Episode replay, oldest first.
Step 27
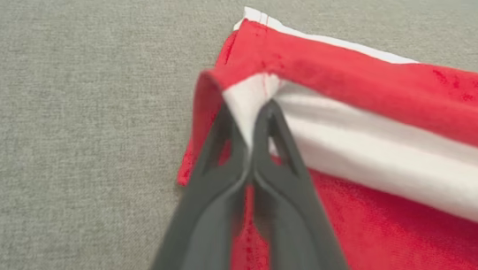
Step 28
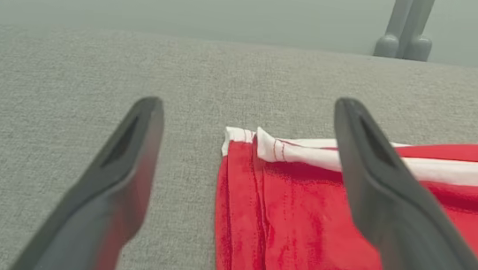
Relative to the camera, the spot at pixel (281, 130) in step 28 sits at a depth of 11.6 inches.
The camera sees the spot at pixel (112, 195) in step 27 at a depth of 7.2 inches.
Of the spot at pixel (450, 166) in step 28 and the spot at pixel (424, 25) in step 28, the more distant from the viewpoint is the spot at pixel (424, 25) in step 28.
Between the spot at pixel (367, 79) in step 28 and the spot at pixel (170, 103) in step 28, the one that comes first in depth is the spot at pixel (170, 103) in step 28.
